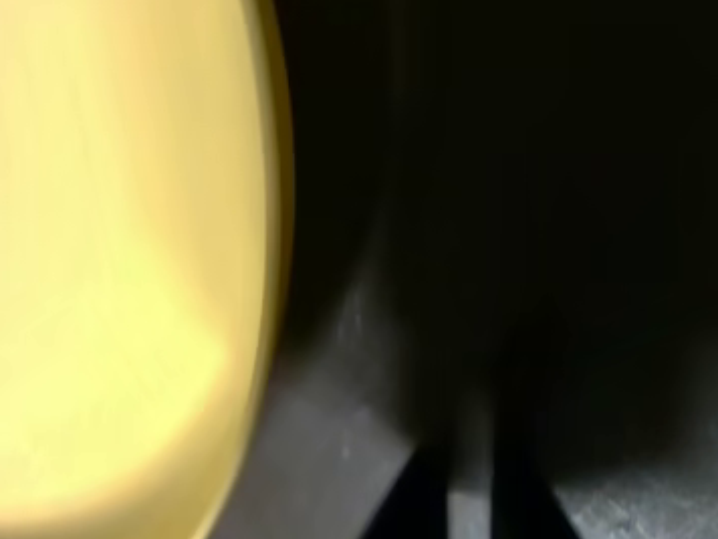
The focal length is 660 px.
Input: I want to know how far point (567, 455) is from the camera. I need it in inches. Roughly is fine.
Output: 4 in
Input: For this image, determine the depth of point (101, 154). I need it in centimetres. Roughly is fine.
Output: 10 cm
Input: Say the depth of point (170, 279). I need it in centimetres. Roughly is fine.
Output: 11 cm
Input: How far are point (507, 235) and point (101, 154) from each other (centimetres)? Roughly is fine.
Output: 6 cm
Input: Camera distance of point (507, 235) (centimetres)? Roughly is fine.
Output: 8 cm
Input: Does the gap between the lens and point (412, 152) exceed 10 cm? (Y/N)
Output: N
